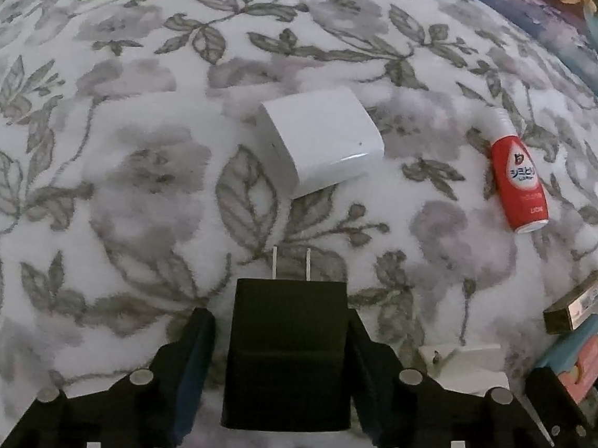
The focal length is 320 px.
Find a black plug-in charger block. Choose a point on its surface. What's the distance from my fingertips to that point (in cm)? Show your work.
Where the fingertips would meet: pixel (271, 318), depth ≈ 13.1 cm
Black plug-in charger block: pixel (286, 381), depth ≈ 9.5 cm
Forward = object depth - fingertip depth = 9.5 - 13.1 = -3.6 cm
Right of the fingertips ≈ 0.5 cm
Down from the fingertips ≈ 1.2 cm
Distance = √(forward² + right² + down²) = √((-3.6)² + 0.5² + 1.2²) = 3.8 cm
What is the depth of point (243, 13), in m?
0.183
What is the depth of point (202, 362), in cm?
10.1
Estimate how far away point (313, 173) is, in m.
0.123
